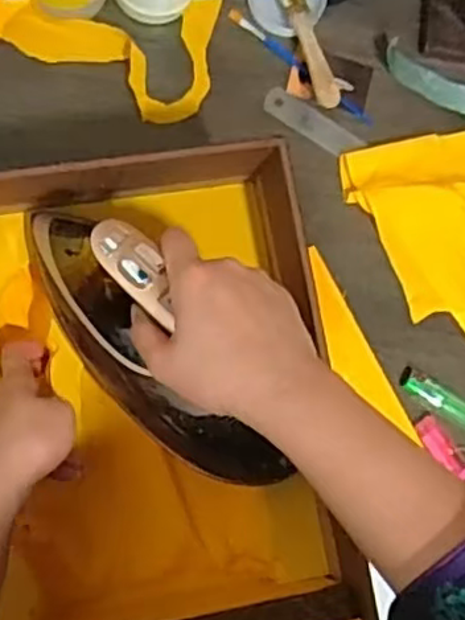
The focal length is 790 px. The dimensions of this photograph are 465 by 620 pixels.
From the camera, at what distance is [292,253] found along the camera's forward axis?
1.887 feet

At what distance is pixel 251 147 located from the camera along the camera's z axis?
579 mm

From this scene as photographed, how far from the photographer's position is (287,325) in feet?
1.48

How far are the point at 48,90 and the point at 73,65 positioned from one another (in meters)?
0.03

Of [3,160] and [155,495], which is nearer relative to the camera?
[155,495]

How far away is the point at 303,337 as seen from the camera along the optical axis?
1.513ft

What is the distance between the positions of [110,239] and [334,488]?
200mm

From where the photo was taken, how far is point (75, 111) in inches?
28.35

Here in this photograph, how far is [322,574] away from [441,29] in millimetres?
523

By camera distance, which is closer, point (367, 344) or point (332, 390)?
point (332, 390)

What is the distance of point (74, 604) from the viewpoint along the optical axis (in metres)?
0.59

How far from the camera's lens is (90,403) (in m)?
0.59

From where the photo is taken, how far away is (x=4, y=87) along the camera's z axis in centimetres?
70.5

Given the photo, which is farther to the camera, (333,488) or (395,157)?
(395,157)

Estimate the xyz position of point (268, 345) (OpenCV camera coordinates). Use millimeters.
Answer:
(19, 20, 432)

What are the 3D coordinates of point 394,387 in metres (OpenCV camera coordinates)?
(0.146, 0.072, 0.725)

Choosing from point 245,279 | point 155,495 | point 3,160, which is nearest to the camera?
point 245,279

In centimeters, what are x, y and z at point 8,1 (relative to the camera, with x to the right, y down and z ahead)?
(-19.4, -26.3, 70.8)

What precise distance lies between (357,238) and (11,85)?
33.5 cm

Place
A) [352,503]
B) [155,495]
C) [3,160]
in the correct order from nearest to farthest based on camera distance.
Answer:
[352,503]
[155,495]
[3,160]

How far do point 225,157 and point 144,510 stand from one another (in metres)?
0.28

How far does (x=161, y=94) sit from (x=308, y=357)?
15.51 inches

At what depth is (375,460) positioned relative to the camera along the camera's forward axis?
0.39 meters
